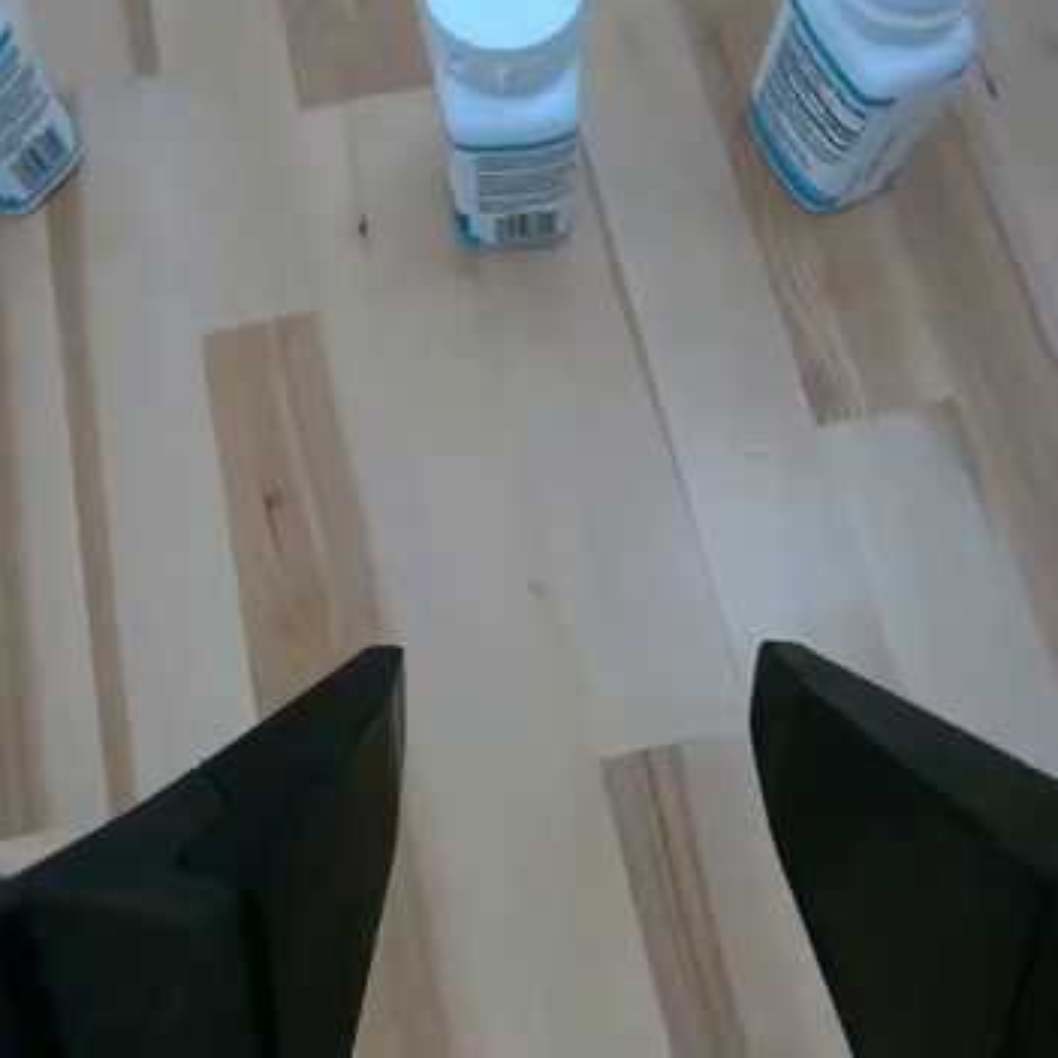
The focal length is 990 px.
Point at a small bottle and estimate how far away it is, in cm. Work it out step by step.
Position in the image: (510, 82)
Opposite edges: (444, 111), (580, 111)
Apparent size = 580 - 444 = 136 px
Actual size ≈ 3.5 cm
Distance from the camera = focal length * actual size / apparent size = 990 * 3.5 / 136 = 25.5 cm
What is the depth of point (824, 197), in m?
0.304
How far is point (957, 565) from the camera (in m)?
0.279
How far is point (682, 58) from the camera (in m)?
0.329
